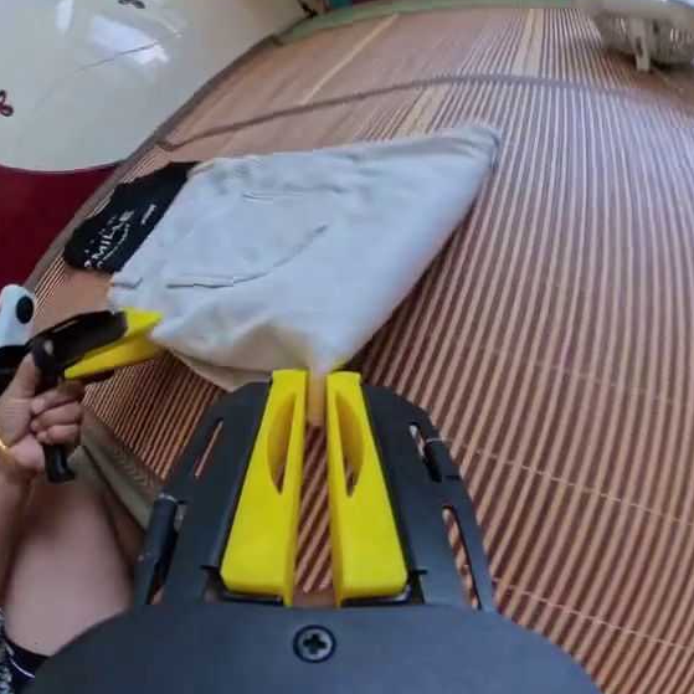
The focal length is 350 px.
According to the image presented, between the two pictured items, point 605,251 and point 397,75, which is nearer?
point 605,251

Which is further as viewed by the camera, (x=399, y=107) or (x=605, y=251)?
(x=399, y=107)

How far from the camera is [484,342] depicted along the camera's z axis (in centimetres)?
32.5

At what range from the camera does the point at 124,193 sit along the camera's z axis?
91.0cm

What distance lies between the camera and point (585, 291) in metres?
0.309

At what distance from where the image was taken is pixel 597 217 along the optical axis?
0.337m

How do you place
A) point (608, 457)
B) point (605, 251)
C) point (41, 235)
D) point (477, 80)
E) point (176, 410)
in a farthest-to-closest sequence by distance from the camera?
point (41, 235)
point (477, 80)
point (176, 410)
point (605, 251)
point (608, 457)

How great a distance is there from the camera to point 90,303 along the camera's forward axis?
0.703 m

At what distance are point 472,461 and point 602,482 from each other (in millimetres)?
114

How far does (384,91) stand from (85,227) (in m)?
0.954

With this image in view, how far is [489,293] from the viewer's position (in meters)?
0.346

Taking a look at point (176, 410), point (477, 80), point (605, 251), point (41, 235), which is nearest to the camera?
point (605, 251)

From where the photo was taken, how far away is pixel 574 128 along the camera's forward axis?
420 mm

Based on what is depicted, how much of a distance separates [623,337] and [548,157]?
0.275 m

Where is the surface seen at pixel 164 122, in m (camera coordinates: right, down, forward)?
(-0.673, -0.883, 1.084)

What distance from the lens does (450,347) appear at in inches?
13.24

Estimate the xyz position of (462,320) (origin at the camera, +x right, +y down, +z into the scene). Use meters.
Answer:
(0.116, -0.027, 0.344)

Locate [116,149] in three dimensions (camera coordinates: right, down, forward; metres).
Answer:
(-0.795, -0.725, 0.970)

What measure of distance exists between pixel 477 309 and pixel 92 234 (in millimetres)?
1073

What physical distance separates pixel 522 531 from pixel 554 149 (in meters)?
0.476

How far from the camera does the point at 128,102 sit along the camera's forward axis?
962 mm

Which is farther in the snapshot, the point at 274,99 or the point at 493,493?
the point at 274,99

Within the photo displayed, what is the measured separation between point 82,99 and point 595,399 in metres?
1.553
